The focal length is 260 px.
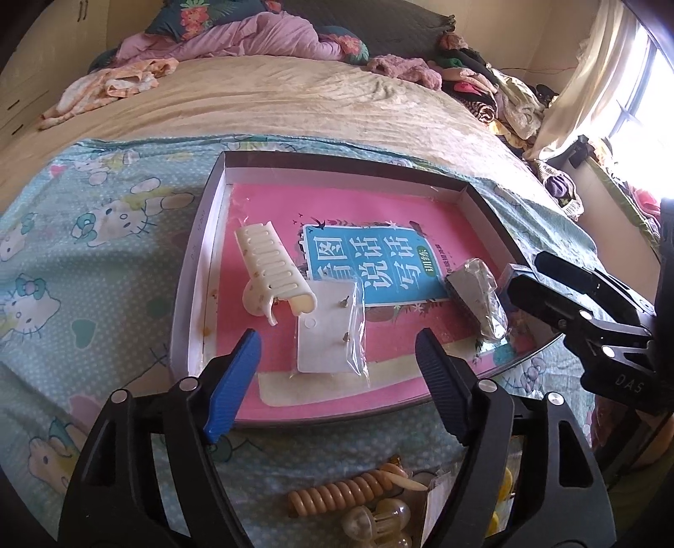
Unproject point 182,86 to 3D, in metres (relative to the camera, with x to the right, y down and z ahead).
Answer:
(-0.403, -0.477, 0.462)

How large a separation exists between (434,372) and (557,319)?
0.244ft

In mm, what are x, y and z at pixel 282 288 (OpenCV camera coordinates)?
(-28, 10, 132)

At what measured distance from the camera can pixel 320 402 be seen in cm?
13.7

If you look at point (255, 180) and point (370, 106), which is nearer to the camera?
point (255, 180)

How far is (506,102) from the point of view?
114.1 cm

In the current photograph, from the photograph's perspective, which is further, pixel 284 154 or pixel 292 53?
pixel 292 53

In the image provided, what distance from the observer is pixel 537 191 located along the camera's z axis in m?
0.529

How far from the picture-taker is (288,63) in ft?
2.579

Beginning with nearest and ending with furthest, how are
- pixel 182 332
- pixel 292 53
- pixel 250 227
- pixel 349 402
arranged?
1. pixel 182 332
2. pixel 349 402
3. pixel 250 227
4. pixel 292 53

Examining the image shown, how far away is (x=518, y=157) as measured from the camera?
128.4 centimetres

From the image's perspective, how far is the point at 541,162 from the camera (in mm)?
1167

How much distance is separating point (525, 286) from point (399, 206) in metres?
0.183

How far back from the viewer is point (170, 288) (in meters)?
0.158

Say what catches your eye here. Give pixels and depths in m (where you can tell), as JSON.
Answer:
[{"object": "shallow grey box", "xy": [198, 253], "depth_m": 0.155}, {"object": "tan spiral hair tie", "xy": [341, 493]}, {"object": "earring card", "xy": [329, 329], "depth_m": 0.155}]

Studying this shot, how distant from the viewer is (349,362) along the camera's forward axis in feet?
0.478

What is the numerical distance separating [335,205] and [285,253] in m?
0.114

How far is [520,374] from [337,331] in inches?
6.92
